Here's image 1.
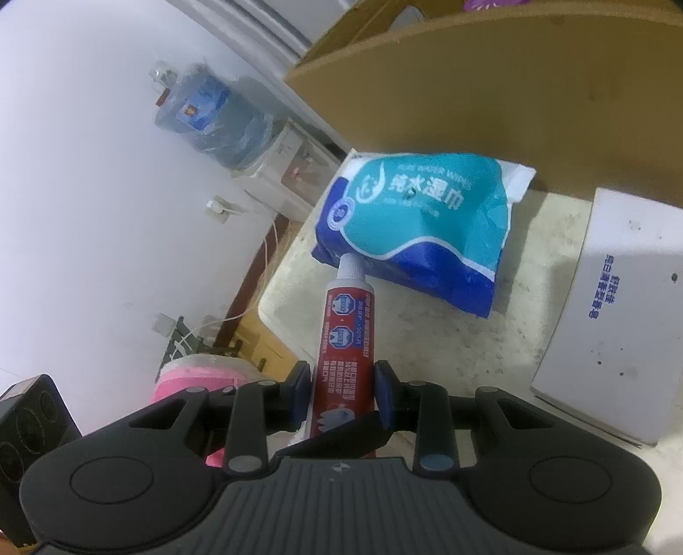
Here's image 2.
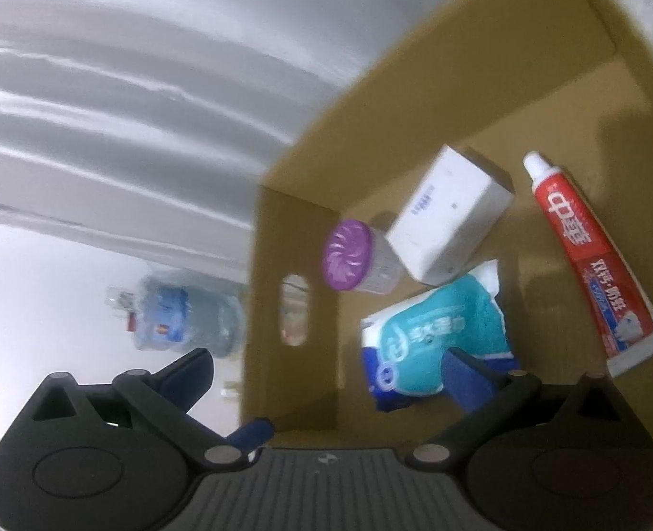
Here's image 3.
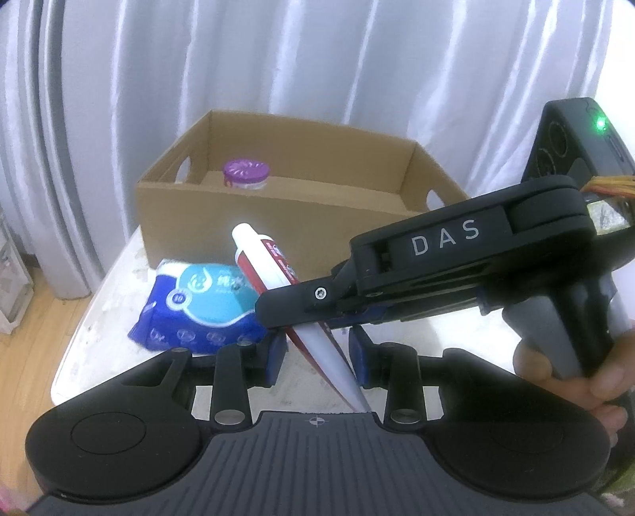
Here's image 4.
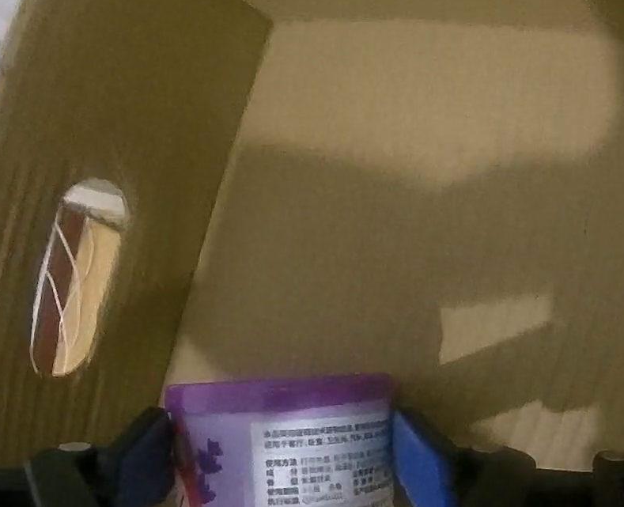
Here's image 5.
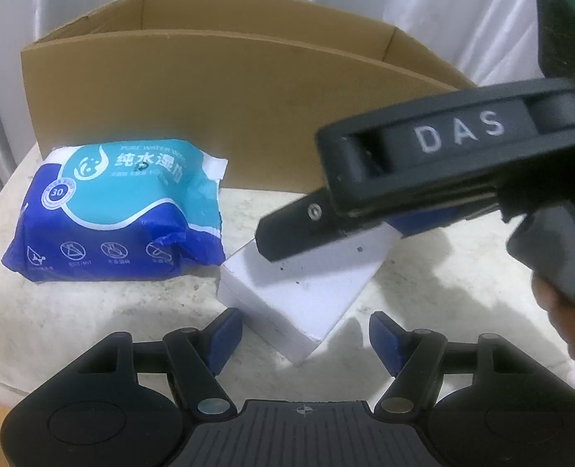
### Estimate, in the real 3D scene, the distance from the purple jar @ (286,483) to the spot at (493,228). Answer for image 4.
92 millimeters

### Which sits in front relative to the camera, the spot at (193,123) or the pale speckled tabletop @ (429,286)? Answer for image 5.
The spot at (193,123)

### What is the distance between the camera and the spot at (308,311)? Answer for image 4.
193 millimeters

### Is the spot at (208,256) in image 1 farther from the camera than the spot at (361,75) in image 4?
Yes

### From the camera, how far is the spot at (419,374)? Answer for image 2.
198 millimeters

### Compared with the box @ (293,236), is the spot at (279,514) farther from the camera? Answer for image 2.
No

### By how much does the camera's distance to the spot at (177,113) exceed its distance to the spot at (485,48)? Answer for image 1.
660 millimeters

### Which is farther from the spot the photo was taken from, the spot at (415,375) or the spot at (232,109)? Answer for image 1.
The spot at (232,109)

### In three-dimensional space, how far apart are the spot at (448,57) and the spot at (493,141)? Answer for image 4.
33 millimeters

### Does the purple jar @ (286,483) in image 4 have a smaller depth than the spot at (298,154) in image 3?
Yes

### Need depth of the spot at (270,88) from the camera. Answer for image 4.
217 millimeters

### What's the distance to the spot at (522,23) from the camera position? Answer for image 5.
403 millimeters

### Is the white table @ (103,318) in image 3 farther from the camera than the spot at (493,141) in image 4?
Yes

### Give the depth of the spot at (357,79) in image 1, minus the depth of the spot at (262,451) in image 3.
118 millimeters

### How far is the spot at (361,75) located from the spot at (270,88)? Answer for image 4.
41 millimeters

